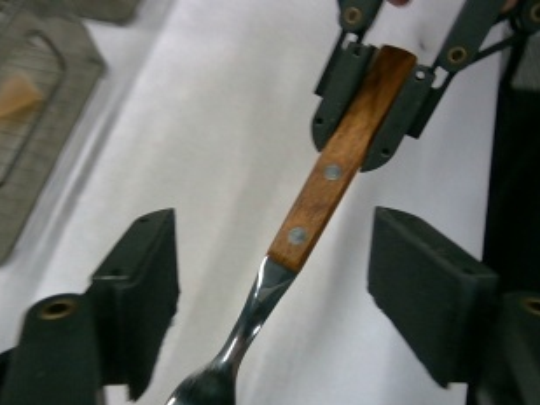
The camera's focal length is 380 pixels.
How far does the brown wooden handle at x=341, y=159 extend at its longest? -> 0.077 m
